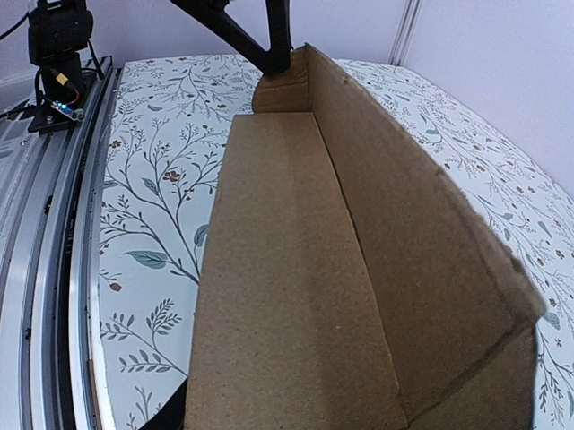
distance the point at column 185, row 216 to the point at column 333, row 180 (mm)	152
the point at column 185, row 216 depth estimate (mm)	235
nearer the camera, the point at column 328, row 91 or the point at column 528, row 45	point at column 328, row 91
